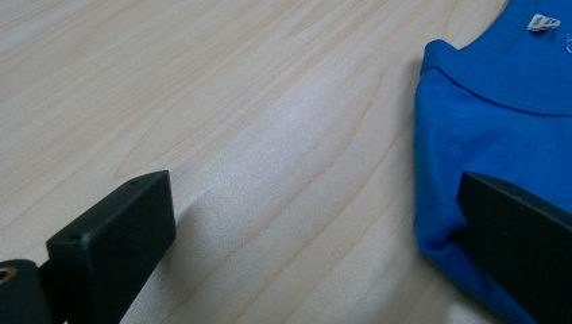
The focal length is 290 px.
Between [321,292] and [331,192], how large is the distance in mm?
33

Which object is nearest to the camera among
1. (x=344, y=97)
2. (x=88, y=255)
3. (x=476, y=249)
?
(x=88, y=255)

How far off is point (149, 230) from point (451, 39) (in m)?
0.156

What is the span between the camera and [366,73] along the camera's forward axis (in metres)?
0.132

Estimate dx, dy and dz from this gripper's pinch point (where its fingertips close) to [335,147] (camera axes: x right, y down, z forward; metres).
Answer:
(0.009, -0.013, 0.000)

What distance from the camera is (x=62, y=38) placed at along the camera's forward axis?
5.49 inches

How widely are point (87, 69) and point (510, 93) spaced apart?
185 mm

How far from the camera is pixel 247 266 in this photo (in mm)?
93

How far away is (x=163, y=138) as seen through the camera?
115 mm

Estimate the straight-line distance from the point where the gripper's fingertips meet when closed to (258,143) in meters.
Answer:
0.025

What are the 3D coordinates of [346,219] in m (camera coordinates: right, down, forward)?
(0.021, 0.020, 0.101)

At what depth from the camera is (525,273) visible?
2.57 inches

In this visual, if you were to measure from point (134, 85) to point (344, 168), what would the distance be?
0.096 m

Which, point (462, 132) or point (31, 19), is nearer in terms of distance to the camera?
point (462, 132)

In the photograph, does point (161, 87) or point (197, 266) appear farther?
point (161, 87)

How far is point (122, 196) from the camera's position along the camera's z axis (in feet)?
0.225

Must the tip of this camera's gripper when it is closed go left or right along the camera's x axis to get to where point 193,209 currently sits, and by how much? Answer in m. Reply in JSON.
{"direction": "left", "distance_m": 0.042}

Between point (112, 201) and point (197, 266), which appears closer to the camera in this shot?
point (112, 201)

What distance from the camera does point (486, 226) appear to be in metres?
0.075

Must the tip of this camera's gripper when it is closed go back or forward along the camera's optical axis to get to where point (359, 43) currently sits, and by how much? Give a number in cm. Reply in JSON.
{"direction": "forward", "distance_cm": 2.8}

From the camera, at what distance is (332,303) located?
0.291ft

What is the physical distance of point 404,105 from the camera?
12.4 centimetres

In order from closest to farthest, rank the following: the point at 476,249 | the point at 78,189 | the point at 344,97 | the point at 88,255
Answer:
the point at 88,255
the point at 476,249
the point at 78,189
the point at 344,97

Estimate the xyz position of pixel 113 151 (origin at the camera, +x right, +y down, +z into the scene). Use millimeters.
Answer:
(-66, -4, 111)

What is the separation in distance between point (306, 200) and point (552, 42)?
14.8 cm

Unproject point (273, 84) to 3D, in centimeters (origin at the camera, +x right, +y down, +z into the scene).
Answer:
(-0.6, -3.4, 12.8)
